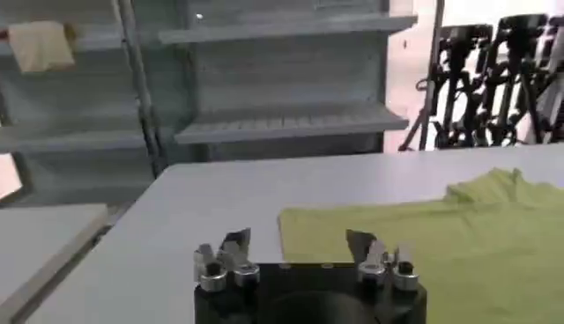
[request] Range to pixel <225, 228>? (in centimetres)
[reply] Its depth is about 43 centimetres.
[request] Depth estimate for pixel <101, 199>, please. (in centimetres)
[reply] 142 centimetres.
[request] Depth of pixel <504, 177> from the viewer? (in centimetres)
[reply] Approximately 50 centimetres.
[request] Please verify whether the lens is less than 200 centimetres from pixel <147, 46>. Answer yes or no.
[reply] yes
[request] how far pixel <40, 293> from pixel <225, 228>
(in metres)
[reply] Around 0.24 metres, point to point.
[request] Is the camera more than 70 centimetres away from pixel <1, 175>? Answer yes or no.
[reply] yes
